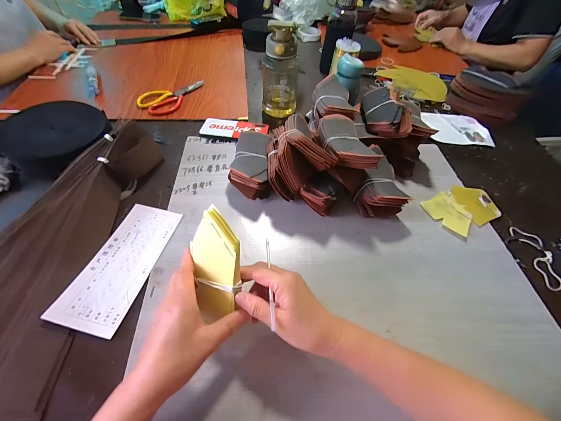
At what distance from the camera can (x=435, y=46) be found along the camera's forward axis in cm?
118.6

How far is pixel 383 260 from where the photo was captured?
1.382ft

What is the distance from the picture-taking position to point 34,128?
1.592 feet

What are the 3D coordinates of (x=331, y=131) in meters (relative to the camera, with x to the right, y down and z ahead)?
(0.096, -0.148, 0.454)

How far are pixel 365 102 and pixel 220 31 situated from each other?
80.1 cm

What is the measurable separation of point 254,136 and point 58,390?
492 millimetres

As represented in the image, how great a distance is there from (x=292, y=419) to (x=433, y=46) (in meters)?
1.569

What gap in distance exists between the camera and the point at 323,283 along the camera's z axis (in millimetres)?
388

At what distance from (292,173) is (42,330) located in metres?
0.406

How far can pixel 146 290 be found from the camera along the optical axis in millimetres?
362

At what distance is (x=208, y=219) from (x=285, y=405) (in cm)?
24.8

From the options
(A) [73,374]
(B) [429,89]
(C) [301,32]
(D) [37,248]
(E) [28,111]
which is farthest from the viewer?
(C) [301,32]

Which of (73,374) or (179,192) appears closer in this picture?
(73,374)

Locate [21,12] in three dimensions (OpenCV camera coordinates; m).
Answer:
(-0.809, -0.617, 0.753)

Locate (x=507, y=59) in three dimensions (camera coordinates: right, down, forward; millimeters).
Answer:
(974, -650, 1039)

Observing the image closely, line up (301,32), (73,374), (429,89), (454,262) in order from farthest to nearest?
(301,32)
(429,89)
(454,262)
(73,374)

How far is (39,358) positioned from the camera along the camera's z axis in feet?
0.987

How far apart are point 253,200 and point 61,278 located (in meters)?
0.316

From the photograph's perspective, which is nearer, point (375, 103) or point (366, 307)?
point (366, 307)

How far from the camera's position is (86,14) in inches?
53.12

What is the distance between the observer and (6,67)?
65.7 cm

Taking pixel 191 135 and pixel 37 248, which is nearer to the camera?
pixel 37 248

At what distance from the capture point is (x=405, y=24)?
4.322 ft
